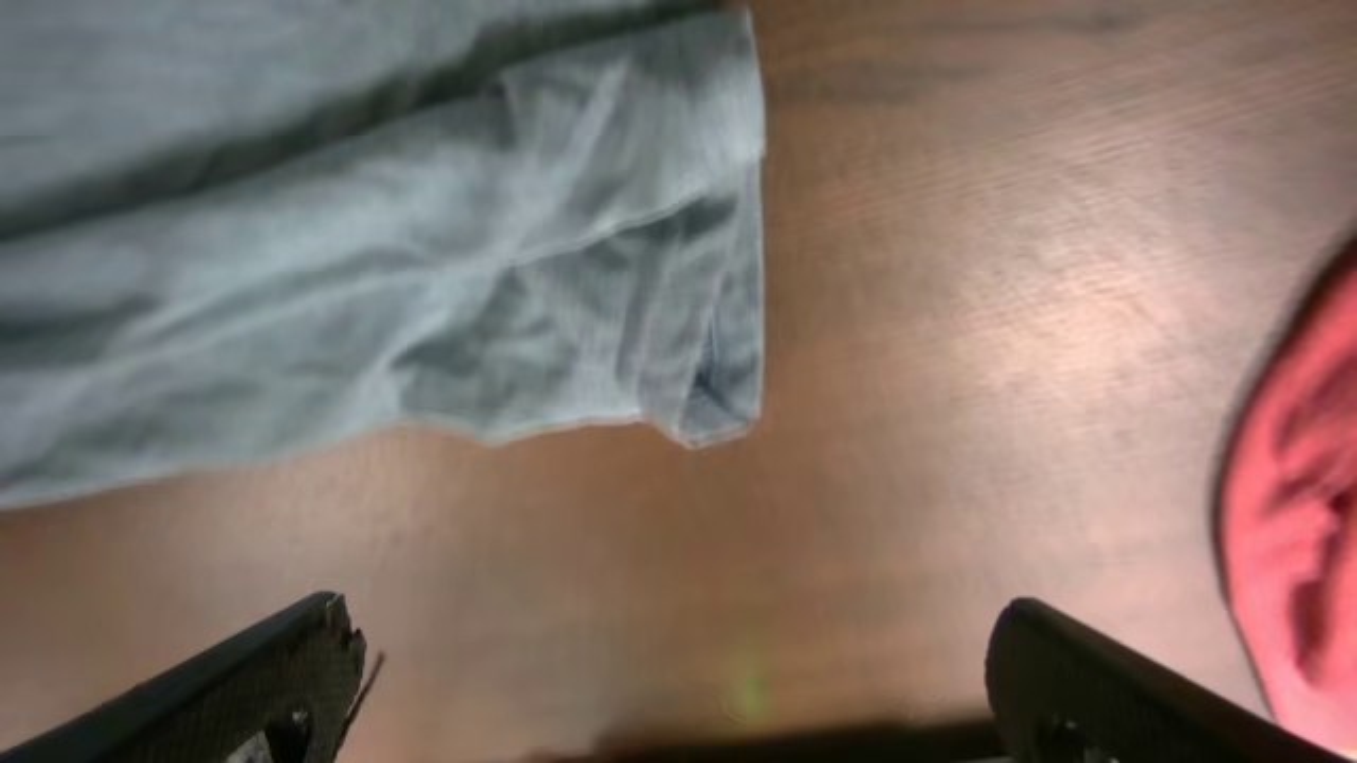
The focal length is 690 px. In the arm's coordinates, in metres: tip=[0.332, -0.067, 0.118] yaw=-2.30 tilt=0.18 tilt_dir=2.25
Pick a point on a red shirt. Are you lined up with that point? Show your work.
Red shirt: at (1296, 528)
Where the gripper would land: (687, 263)
Offset right in the picture: about 0.219 m
Offset up in the picture: about -0.099 m
Picture right, in the arm's axes = (cos(yaw), sin(yaw)) = (cos(-2.30), sin(-2.30)) = (-0.666, -0.746)
Picture up, in the arm's axes = (-sin(yaw), cos(yaw)) = (0.746, -0.666)
Move = offset right * picture right + offset up * picture up = 0.219 * (-0.666, -0.746) + (-0.099) * (0.746, -0.666) = (-0.220, -0.097) m
Target = tip + move = (0.332, -0.067) + (-0.220, -0.097) = (0.112, -0.164) m
Length of the move = sqrt((-0.220)^2 + (-0.097)^2) = 0.240 m
Lined up (within 0.02 m)? 0.240 >= 0.02, so no
